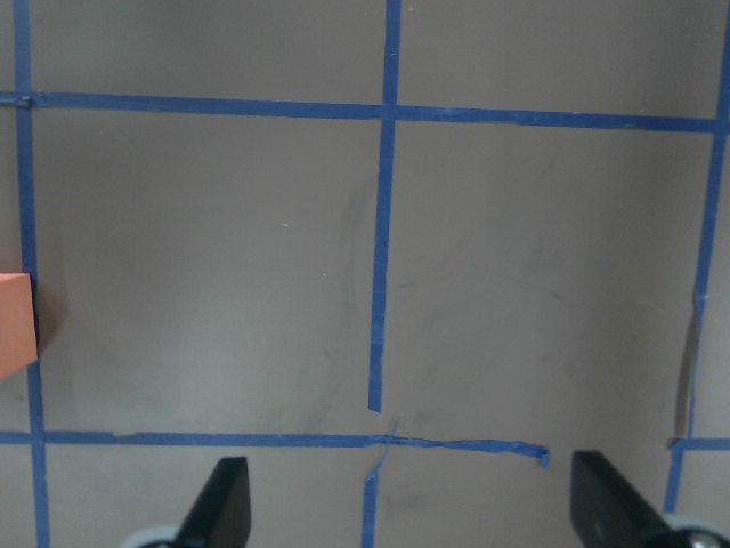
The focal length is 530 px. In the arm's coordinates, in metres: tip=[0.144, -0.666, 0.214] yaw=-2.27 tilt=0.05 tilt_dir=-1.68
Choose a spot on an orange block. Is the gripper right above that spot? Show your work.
Orange block: pixel (18, 351)
Going straight down, the gripper lands at: (371, 328)
Offset right in the picture ≈ -0.239 m
Offset up in the picture ≈ -0.005 m
Picture right, in the arm's axes = (cos(yaw), sin(yaw)) = (cos(-2.27), sin(-2.27)) = (-0.644, -0.765)
Picture up, in the arm's axes = (-sin(yaw), cos(yaw)) = (0.765, -0.644)
Move = offset right × picture right + offset up × picture up = -0.239 × (-0.644, -0.765) + (-0.005) × (0.765, -0.644) = (0.150, 0.186) m
Target = tip + move = (0.144, -0.666) + (0.150, 0.186) = (0.294, -0.480) m
Distance to move = √(0.150² + 0.186²) = 0.239 m
Lined up (within 0.02 m)? 0.239 ≥ 0.02, so no
